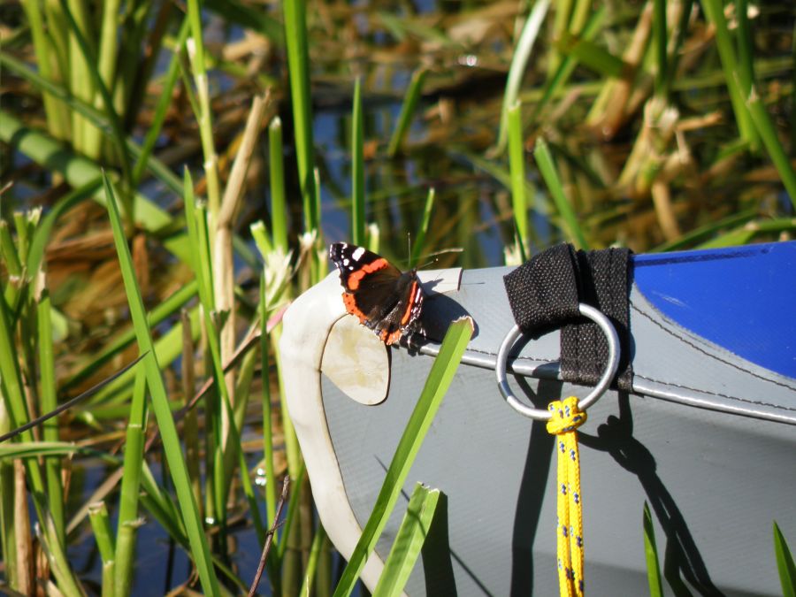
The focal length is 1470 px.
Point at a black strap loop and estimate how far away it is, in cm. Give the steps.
Position in the image: (562, 298)
Endpoints: (542, 252), (627, 388)
Apparent size = √((627 - 542)² + (388 - 252)²) = 160 px
Actual size ≈ 7.3 cm
Distance from the camera = focal length · actual size / apparent size = 1470 · 7.3 / 160 = 67.1 cm
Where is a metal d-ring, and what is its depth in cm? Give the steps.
Position in the image: (594, 390)
Endpoints: (500, 389), (618, 343)
Apparent size = √((618 - 500)² + (389 - 343)²) = 127 px
Actual size ≈ 5.6 cm
Distance from the camera = focal length · actual size / apparent size = 1470 · 5.6 / 127 = 64.8 cm
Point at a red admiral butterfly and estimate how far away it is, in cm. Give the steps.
Position in the image: (378, 292)
Endpoints: (334, 243), (413, 331)
Apparent size = √((413 - 334)² + (331 - 243)²) = 118 px
Actual size ≈ 5.4 cm
Distance from the camera = focal length · actual size / apparent size = 1470 · 5.4 / 118 = 67.3 cm
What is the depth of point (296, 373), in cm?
71.5
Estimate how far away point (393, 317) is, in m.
0.67
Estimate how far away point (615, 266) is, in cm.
68.0
